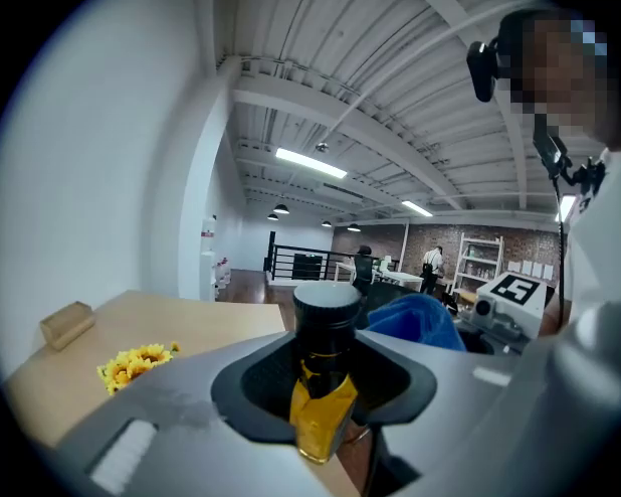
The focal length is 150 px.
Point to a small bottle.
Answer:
(324, 385)

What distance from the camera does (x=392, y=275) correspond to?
274.6 centimetres

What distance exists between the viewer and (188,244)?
1.132 m

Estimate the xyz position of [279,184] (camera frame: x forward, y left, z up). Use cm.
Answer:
(470.4, 100.3, 207.8)

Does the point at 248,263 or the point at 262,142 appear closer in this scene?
the point at 262,142

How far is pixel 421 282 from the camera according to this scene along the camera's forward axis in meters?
2.721

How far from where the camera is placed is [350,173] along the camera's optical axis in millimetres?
3380

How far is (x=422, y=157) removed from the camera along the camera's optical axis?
196.3cm

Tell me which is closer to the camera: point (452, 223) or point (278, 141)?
point (278, 141)

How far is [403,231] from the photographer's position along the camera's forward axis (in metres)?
4.639

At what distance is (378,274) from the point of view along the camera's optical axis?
3.070 metres

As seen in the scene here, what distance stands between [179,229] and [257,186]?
163.22 inches

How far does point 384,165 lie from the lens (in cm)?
268.6

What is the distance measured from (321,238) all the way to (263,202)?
227.2cm

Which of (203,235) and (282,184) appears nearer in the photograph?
(203,235)

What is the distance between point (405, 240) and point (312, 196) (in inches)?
134.99

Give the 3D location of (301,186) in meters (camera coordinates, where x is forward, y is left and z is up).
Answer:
(4.679, 0.282, 1.984)

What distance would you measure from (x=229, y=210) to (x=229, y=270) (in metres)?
1.480
